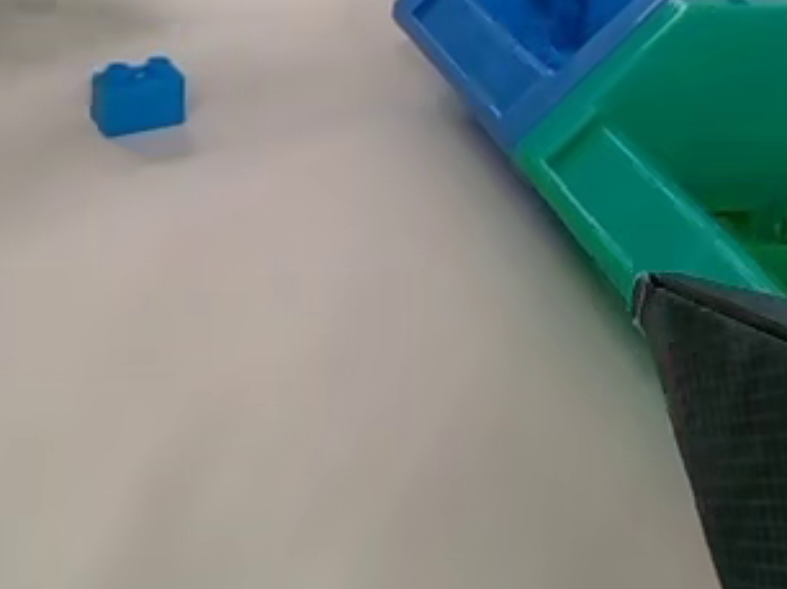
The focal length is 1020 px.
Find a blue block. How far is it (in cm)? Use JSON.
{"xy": [135, 99], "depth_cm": 35.2}
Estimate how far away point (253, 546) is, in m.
0.213
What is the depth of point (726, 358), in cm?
8.7
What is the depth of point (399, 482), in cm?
23.0
